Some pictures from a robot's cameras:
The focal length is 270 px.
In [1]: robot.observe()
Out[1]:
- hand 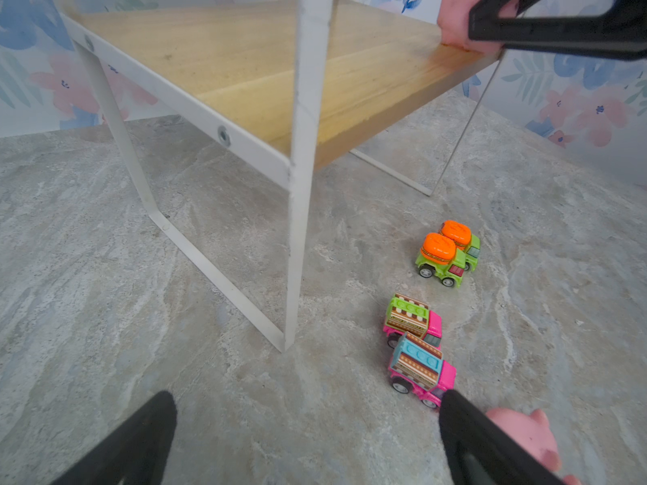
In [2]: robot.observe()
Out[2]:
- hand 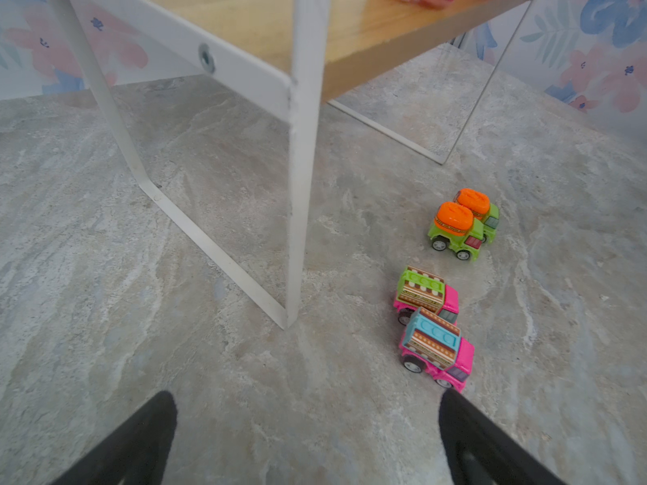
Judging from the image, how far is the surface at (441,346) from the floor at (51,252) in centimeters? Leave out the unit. 30.2
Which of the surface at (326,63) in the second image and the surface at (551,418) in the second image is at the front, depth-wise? surface at (326,63) in the second image
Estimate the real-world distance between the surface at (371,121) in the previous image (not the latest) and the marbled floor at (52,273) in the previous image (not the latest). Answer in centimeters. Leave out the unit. 29.1
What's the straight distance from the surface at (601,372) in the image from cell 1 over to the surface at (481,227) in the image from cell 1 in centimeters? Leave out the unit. 16.9
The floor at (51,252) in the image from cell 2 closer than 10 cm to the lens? No.
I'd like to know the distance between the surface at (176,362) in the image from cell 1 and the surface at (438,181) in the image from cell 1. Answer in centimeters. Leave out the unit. 36.3
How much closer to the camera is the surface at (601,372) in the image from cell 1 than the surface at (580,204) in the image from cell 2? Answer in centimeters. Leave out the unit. 9.7
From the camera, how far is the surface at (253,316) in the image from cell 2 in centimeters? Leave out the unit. 20.2
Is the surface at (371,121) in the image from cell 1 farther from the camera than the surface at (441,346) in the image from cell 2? No.
